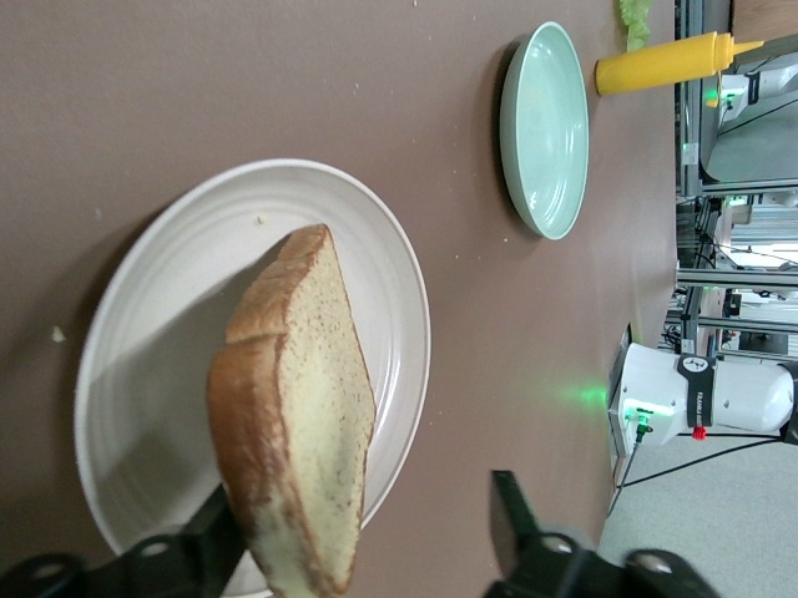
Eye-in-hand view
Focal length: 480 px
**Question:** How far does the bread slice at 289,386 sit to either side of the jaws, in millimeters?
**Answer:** left 22 millimeters

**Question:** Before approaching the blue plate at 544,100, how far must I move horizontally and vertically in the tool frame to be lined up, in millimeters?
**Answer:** right 152 millimeters, up 239 millimeters

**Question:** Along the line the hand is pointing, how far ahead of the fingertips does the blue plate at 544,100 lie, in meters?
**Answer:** 0.342 meters

